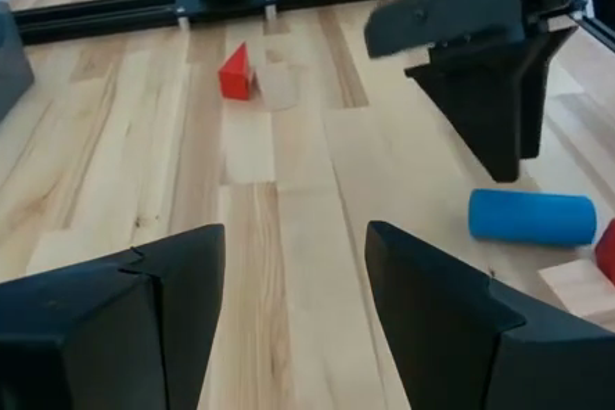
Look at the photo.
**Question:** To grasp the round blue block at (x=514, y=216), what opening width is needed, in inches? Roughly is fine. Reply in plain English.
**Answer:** About 1 inch, judging by the image.

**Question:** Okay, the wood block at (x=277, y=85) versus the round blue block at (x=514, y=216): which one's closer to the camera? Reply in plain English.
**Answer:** Going with the round blue block.

